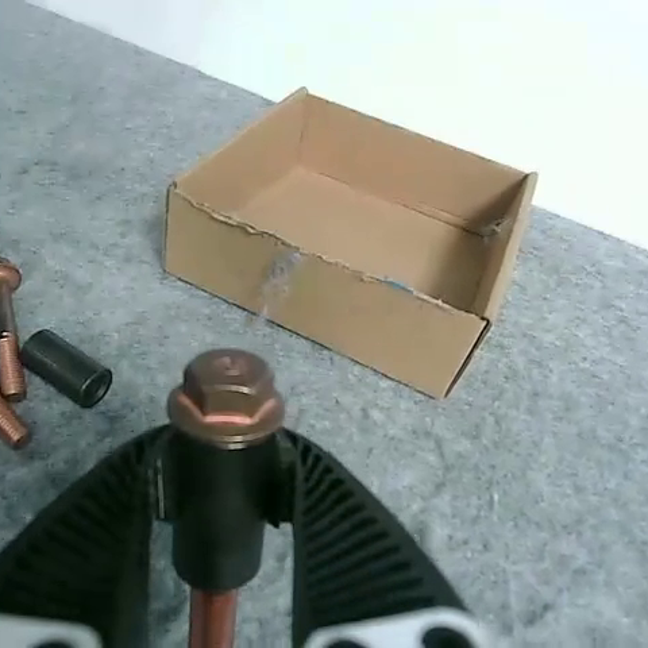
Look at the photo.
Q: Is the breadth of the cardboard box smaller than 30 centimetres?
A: yes
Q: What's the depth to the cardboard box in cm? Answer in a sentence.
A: The camera is 35.9 centimetres from the cardboard box.
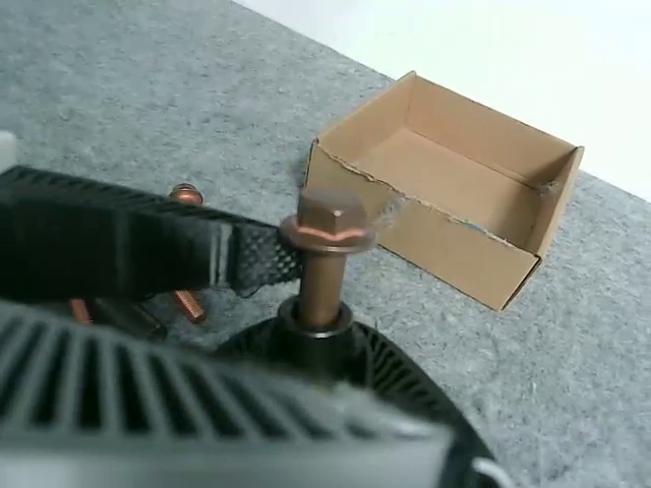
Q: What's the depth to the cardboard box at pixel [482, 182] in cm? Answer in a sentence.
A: The camera is 37.1 centimetres from the cardboard box at pixel [482, 182].
